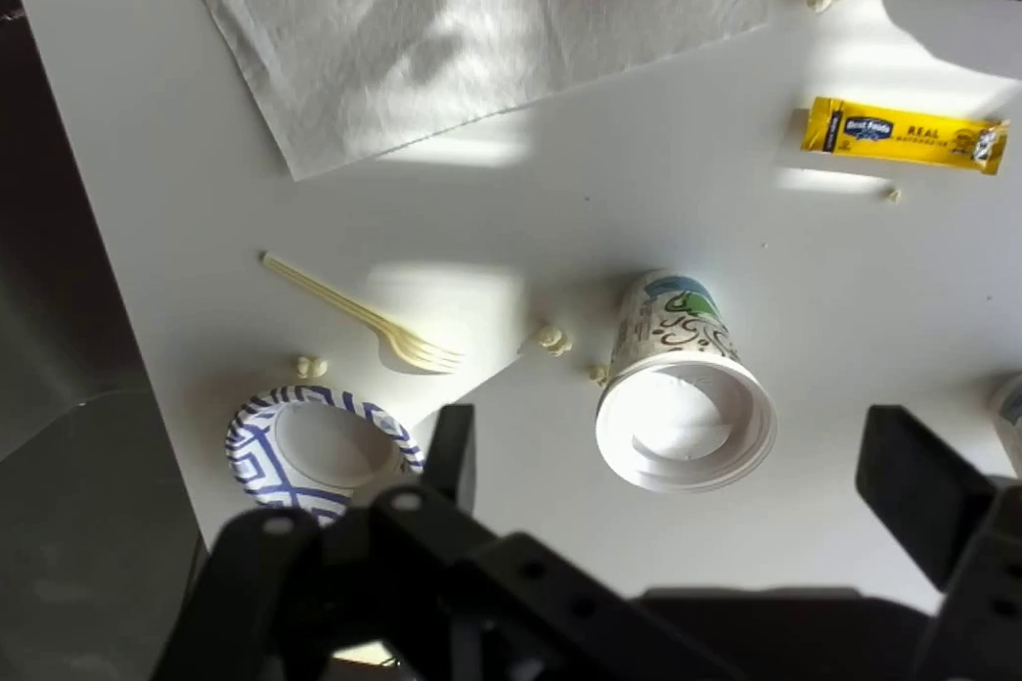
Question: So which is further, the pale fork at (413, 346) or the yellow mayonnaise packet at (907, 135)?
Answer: I'd go with the pale fork.

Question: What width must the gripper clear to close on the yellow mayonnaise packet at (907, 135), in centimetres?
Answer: 2.6 cm, roughly.

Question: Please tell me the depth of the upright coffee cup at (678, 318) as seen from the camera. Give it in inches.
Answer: Close to 15.6 in.

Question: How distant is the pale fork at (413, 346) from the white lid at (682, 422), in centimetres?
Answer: That's roughly 20.1 cm.

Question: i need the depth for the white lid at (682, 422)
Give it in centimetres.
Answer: The white lid at (682, 422) sits about 39.0 cm away.

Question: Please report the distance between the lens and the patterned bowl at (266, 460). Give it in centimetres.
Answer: 56.8 cm or so.

